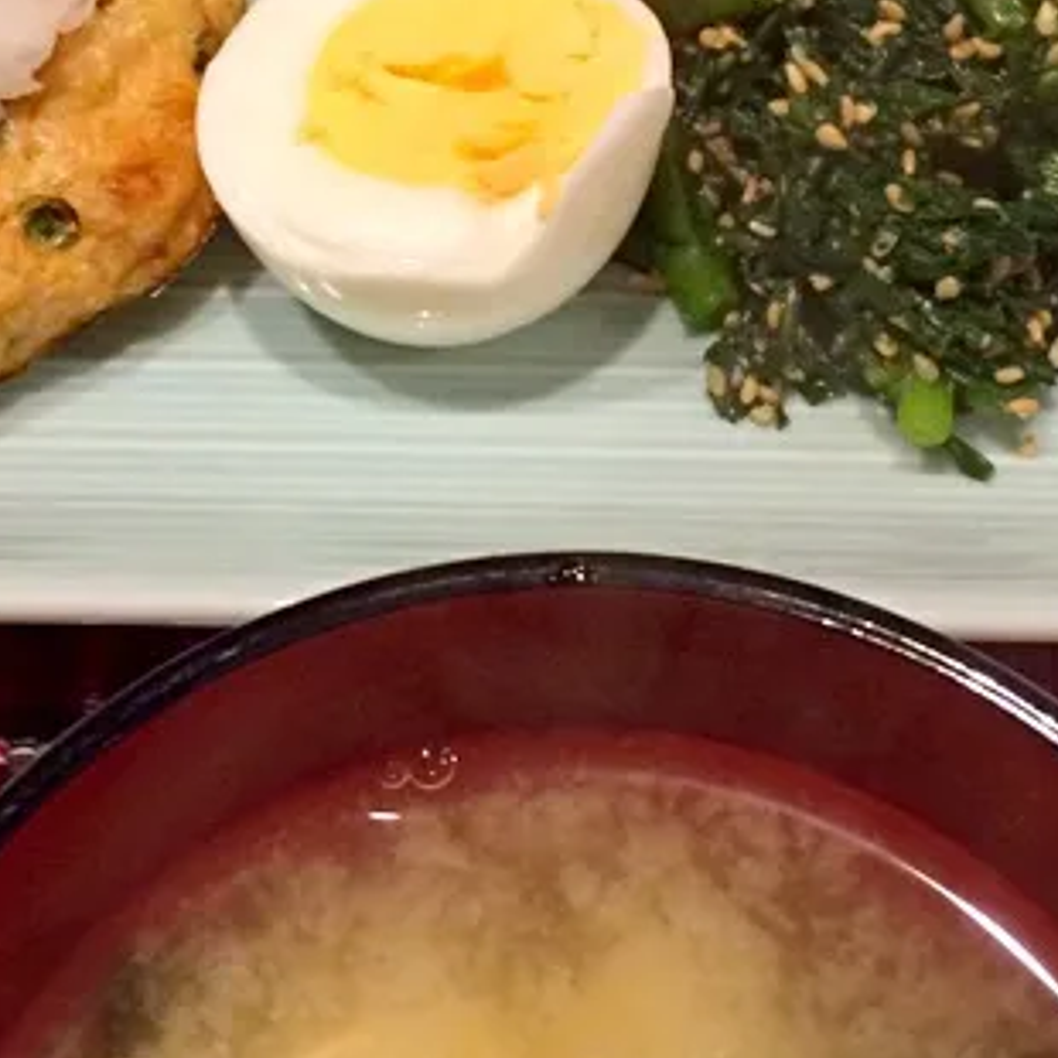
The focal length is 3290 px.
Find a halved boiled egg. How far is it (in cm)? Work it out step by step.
Location: (435, 131)
Endpoints: (203, 165), (670, 100)
Size in pixels = sqrt((670 - 203)^2 + (165 - 100)^2) = 472 px
True size: about 5.2 cm
Depth = focal length * true size / size in pixels = 3290 * 5.2 / 472 = 36.2 cm
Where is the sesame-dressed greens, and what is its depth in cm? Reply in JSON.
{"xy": [947, 131], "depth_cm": 37.1}
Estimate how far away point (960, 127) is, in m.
0.371
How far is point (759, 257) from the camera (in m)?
0.373
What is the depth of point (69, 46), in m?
0.372
